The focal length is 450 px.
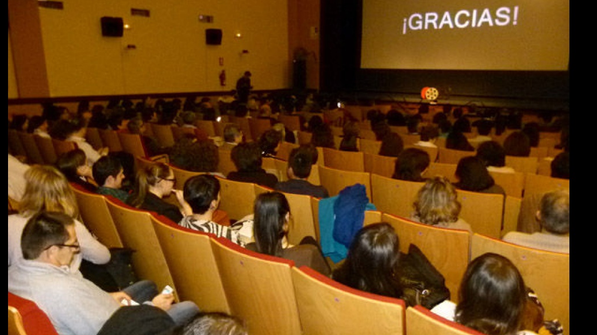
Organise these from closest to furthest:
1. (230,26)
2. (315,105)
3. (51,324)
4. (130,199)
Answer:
(51,324), (130,199), (315,105), (230,26)

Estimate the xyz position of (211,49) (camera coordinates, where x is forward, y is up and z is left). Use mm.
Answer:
(14253, 3767, 2776)

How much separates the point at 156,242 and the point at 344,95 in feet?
41.3

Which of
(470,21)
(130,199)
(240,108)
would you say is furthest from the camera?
(470,21)

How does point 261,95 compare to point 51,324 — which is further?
point 261,95

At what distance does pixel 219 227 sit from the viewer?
2507 millimetres

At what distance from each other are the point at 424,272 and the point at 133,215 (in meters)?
1.57

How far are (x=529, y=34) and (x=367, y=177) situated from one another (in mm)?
9856

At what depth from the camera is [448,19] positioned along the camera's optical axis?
41.3ft

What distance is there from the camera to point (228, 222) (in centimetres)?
315

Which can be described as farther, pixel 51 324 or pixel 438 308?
pixel 438 308

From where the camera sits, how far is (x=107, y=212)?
2.80 metres

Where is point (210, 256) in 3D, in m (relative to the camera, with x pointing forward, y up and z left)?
(2.13, -0.42, 0.42)

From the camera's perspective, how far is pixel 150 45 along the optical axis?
12740mm

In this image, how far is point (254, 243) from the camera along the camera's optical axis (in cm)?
235

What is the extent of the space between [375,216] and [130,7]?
11.6 meters

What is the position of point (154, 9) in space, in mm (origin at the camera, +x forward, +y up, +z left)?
(12653, 4502, 4094)

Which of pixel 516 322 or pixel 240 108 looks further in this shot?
pixel 240 108

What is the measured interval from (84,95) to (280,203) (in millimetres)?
10913

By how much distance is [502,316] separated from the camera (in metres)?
1.52

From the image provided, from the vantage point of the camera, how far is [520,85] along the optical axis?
11.9 meters

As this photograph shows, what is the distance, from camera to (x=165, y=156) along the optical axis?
16.6 feet

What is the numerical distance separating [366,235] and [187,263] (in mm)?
978
